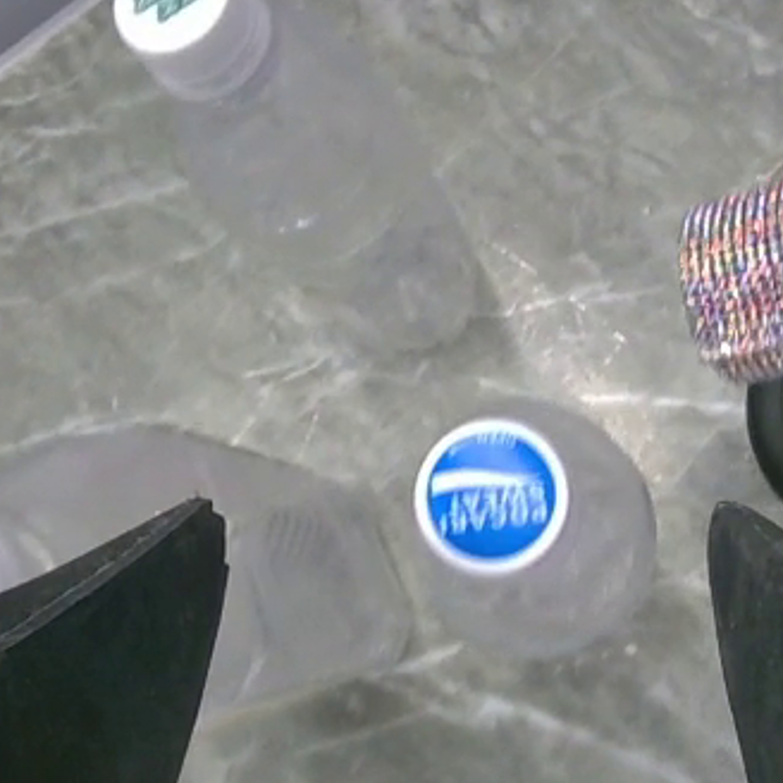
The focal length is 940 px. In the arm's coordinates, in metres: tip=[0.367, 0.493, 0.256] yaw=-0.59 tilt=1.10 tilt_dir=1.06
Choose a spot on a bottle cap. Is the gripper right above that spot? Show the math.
Bottle cap: at (492, 488)
Where the gripper would land: (492, 530)
Offset right in the picture ~ -0.001 m
Offset up in the picture ~ 0.008 m
Picture right, in the arm's axes = (cos(yaw), sin(yaw)) = (cos(-0.59), sin(-0.59)) = (0.831, -0.556)
Picture up, in the arm's axes = (-sin(yaw), cos(yaw)) = (0.556, 0.831)
Move = offset right * picture right + offset up * picture up = -0.001 * (0.831, -0.556) + 0.008 * (0.556, 0.831) = (0.004, 0.007) m
New position = tip + move = (0.367, 0.493) + (0.004, 0.007) = (0.371, 0.500) m
Distance to move = sqrt(0.004**2 + 0.007**2) = 0.008 m
Lined up (within 0.02 m)? 0.008 < 0.02, so yes
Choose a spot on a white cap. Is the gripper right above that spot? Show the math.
White cap: at (196, 22)
Where the gripper would land: (492, 530)
Offset right in the picture ~ -0.067 m
Offset up in the picture ~ 0.112 m
Picture right, in the arm's axes = (cos(yaw), sin(yaw)) = (cos(-0.59), sin(-0.59)) = (0.831, -0.556)
Picture up, in the arm's axes = (-sin(yaw), cos(yaw)) = (0.556, 0.831)
Move = offset right * picture right + offset up * picture up = -0.067 * (0.831, -0.556) + 0.112 * (0.556, 0.831) = (0.007, 0.130) m
New position = tip + move = (0.367, 0.493) + (0.007, 0.130) = (0.374, 0.623) m
Distance to move = sqrt(0.007**2 + 0.130**2) = 0.130 m
Lined up (within 0.02 m)? 0.130 >= 0.02, so no
